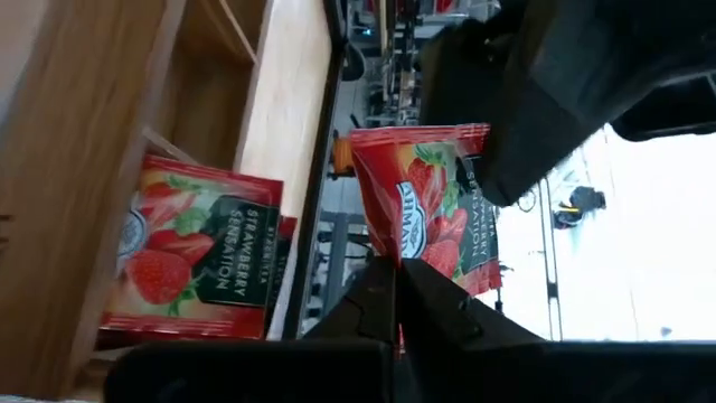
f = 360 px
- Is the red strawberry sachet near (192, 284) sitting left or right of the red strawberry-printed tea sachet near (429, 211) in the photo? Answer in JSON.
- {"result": "left"}
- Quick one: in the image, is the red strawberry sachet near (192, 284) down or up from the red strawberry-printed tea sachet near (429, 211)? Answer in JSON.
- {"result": "down"}
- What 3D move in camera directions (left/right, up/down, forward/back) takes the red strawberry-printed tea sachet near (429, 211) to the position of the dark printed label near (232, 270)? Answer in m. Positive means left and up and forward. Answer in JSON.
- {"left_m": 0.073, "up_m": -0.025, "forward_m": 0.032}
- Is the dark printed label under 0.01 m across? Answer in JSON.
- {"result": false}
